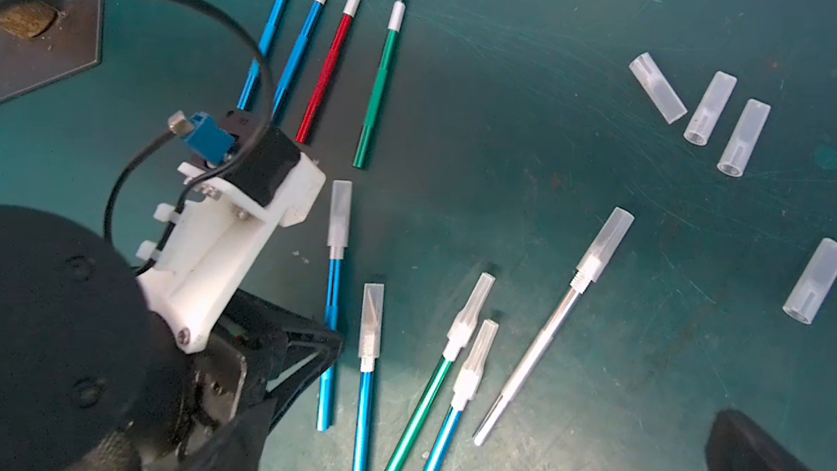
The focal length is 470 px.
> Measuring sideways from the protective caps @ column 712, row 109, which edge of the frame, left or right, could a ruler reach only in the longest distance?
left
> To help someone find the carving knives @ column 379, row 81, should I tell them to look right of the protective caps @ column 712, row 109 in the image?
no
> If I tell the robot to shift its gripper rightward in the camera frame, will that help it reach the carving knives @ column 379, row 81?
no
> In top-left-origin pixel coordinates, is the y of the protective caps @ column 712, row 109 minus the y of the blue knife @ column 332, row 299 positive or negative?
negative
